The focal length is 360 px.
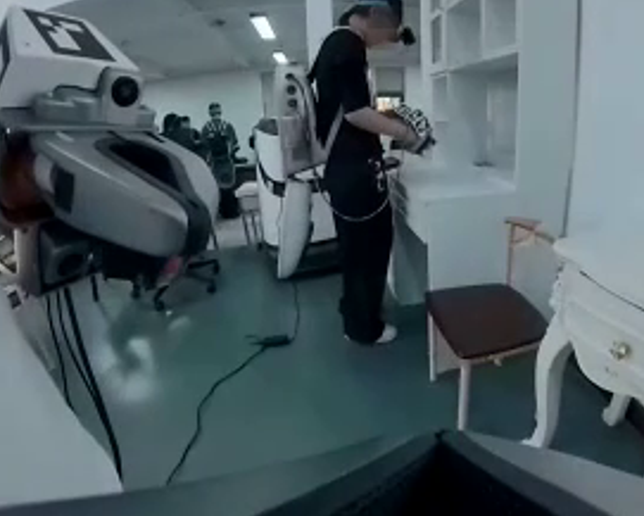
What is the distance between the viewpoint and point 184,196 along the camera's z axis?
0.165 metres

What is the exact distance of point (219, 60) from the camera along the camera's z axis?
4397 mm

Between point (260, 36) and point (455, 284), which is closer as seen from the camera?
point (455, 284)

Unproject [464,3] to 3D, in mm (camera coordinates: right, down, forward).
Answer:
(582, -1212, 1391)

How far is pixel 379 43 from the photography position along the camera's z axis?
1285 mm

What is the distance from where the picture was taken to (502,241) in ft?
4.107

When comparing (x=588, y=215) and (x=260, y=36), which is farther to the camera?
(x=260, y=36)

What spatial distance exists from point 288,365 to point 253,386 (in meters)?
0.195

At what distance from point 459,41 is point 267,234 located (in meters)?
1.836

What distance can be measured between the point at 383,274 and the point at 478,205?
564 millimetres

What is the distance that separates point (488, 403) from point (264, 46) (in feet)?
15.312

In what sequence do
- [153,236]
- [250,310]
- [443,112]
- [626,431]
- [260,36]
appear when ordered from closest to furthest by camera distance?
[153,236]
[626,431]
[443,112]
[250,310]
[260,36]

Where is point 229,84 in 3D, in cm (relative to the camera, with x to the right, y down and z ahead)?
(-124.6, -214.2, 447.2)

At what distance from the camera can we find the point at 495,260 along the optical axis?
1274 millimetres

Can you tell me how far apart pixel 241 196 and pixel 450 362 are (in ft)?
8.533

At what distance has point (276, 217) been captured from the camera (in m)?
2.605

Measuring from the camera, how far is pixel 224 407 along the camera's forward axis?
1524 millimetres

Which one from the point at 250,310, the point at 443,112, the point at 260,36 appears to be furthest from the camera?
the point at 260,36

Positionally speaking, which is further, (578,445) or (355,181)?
(355,181)

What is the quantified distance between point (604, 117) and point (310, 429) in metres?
1.571

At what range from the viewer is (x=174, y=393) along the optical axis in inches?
66.14

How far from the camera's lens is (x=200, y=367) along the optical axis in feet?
6.046

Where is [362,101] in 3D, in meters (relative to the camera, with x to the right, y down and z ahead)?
(0.122, -0.562, 1.242)
